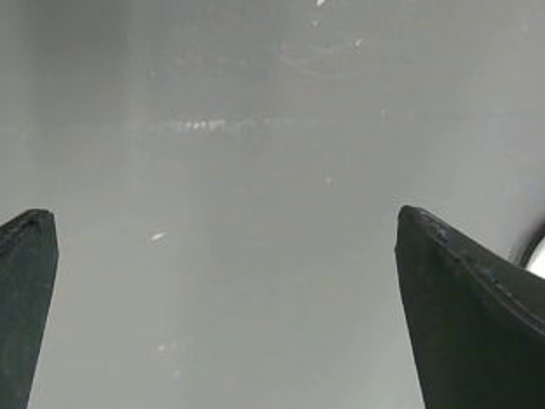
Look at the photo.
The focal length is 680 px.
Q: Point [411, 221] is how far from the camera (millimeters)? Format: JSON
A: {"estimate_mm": 140}
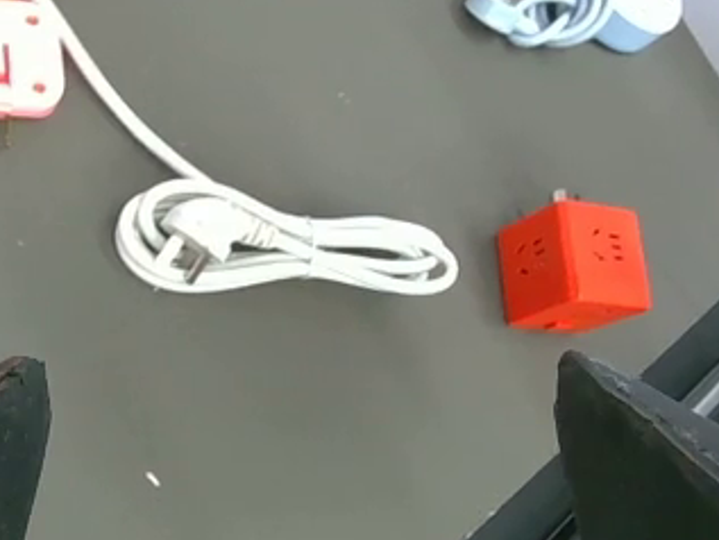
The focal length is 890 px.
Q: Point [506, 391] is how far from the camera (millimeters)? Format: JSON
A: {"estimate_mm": 516}
